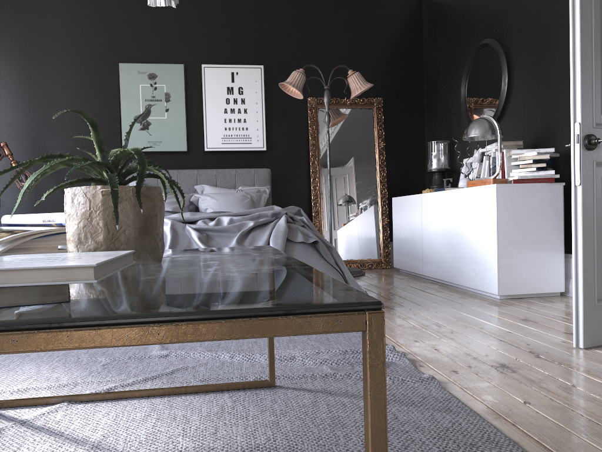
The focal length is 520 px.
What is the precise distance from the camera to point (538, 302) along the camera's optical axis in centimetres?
385

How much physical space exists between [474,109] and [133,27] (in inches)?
161

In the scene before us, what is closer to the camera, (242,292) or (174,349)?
(242,292)

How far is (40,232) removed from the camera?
1.38 meters

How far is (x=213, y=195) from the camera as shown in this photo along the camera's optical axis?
5.88m

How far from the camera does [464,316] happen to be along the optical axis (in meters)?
3.41

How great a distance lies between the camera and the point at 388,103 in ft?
22.3

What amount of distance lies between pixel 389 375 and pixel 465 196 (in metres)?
2.67

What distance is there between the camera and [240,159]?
21.4 feet

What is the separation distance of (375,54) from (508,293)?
399cm

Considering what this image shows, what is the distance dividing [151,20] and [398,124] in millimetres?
3324

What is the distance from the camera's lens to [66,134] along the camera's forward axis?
20.3ft

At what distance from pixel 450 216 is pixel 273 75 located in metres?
3.10

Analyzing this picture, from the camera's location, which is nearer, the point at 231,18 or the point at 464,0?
the point at 464,0

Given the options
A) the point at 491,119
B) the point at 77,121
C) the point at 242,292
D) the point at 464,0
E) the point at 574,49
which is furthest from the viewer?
the point at 77,121

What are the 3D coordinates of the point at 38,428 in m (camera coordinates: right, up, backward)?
(-0.86, -0.63, -1.71)

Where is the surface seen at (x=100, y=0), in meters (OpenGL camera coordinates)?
(-2.39, 2.81, -6.21)

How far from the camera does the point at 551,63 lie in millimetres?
4247

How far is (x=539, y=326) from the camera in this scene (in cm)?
302

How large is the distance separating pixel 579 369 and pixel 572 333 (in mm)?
724

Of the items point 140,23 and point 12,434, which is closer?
point 12,434

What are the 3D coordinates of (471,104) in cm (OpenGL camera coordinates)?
(181, 140, -555)

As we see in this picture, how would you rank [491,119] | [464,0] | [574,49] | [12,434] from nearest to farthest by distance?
[12,434]
[574,49]
[491,119]
[464,0]
